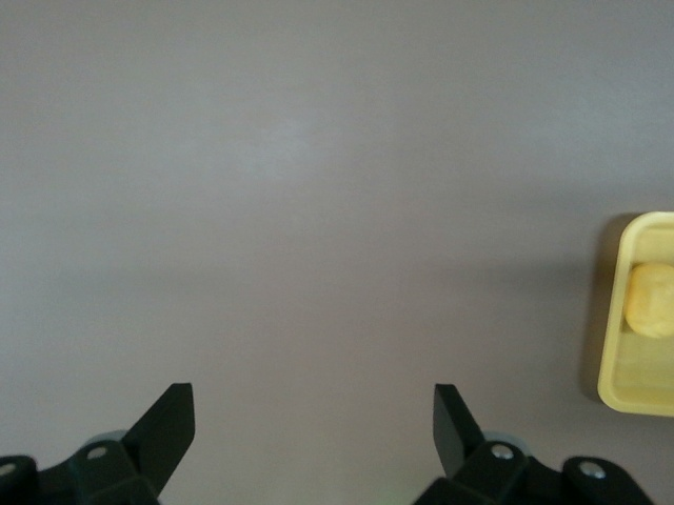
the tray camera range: 51.9 centimeters.
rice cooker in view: No.
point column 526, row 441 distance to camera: 58.2 centimeters.
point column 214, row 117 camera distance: 56.3 centimeters.
